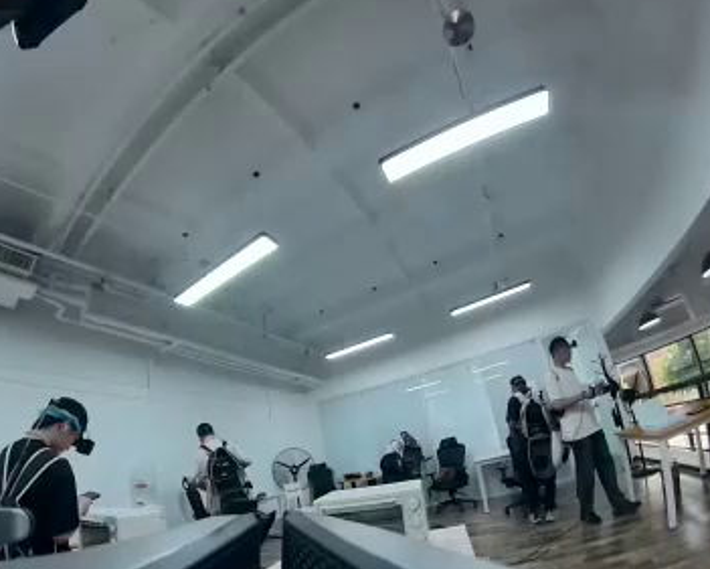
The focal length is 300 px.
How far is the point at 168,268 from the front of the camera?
3342mm

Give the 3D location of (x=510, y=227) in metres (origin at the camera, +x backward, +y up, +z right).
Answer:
(-4.635, 0.885, 2.298)

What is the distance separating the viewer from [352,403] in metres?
5.563

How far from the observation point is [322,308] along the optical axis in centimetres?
532.3

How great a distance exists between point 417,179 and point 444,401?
11.536 feet

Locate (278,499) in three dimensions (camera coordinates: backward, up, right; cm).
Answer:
(-365.3, -311.3, -100.2)

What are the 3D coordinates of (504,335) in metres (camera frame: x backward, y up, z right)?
(-5.129, -0.749, 2.537)

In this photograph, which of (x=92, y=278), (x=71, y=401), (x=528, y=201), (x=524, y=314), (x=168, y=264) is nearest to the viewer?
(x=71, y=401)

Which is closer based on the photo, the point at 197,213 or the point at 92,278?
the point at 92,278

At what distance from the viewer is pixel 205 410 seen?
3.586 metres

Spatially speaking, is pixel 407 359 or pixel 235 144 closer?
pixel 235 144

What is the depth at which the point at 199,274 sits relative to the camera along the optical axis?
3.639m

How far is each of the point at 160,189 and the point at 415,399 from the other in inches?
192.09

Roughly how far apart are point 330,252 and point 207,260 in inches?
61.91

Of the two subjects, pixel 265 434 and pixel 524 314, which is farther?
pixel 524 314

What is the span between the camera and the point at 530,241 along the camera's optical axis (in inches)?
194.37

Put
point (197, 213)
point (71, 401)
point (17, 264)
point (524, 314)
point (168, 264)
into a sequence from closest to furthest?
point (71, 401), point (17, 264), point (197, 213), point (168, 264), point (524, 314)

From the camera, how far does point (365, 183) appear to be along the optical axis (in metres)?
3.284

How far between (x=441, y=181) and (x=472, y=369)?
121.78 inches

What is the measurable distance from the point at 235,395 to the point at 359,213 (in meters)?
3.164

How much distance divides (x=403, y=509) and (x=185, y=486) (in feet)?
9.950

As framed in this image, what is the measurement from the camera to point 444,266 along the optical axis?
5.105 metres

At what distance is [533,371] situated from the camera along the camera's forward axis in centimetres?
470.6
